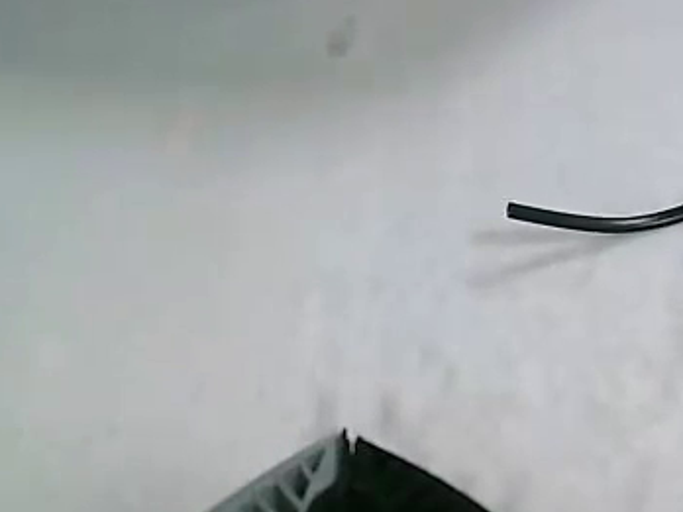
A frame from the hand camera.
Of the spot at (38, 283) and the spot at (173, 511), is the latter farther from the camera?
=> No
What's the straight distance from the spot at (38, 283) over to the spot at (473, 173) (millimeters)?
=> It comes to 171 mm.
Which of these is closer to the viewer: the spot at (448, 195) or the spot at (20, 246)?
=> The spot at (448, 195) is the nearer one.
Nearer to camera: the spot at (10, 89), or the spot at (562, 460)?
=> The spot at (562, 460) sits closer.
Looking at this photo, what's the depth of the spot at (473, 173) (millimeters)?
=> Its depth is about 319 mm.
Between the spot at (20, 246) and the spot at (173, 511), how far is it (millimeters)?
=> roughly 151 mm
